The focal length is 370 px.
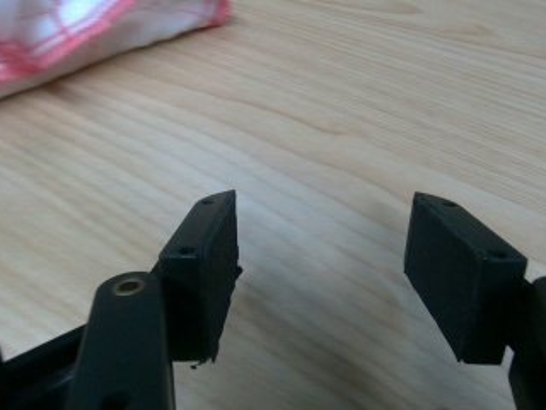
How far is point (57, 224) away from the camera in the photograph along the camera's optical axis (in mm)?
129

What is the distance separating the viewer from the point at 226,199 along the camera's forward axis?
9.3 cm

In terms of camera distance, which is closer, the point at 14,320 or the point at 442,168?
the point at 14,320

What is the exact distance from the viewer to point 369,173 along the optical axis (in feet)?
0.444

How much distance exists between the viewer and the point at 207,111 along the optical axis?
153mm

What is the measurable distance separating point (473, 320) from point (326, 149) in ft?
0.283

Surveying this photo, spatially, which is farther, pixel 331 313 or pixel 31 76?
pixel 31 76

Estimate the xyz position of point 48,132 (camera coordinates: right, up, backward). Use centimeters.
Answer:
(-8.9, 2.9, -15.0)

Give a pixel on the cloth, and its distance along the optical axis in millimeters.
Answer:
[53,35], 153 millimeters

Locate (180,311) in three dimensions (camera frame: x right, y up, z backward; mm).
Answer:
(-18, -21, -72)

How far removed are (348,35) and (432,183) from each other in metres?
0.088

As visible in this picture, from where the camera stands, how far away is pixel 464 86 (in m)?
0.156

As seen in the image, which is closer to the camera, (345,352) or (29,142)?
(345,352)

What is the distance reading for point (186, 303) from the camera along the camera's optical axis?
71mm

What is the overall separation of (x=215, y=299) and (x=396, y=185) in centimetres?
8.3

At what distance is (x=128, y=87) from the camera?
0.531 ft

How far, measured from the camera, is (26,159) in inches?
5.64

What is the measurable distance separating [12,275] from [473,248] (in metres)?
0.132
